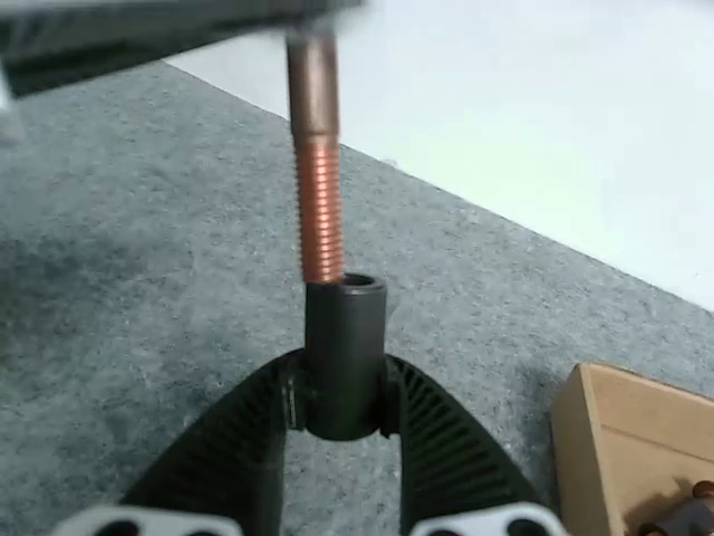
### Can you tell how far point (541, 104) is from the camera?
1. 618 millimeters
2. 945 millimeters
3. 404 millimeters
3.

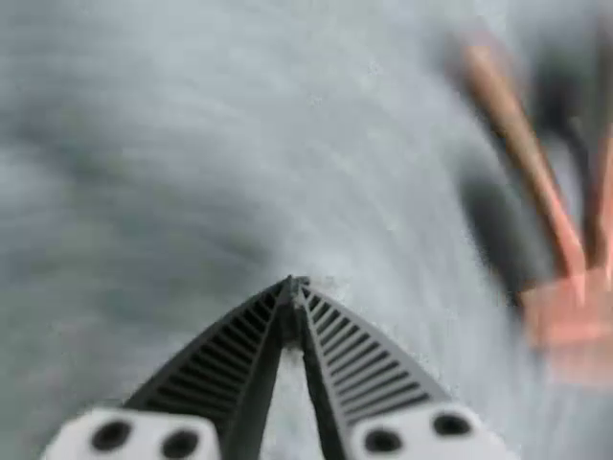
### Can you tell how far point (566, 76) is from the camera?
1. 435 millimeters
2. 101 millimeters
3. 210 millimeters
3.

